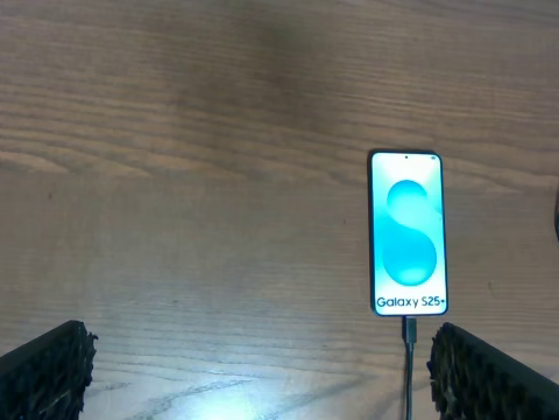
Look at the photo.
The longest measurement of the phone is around 6.2 in.
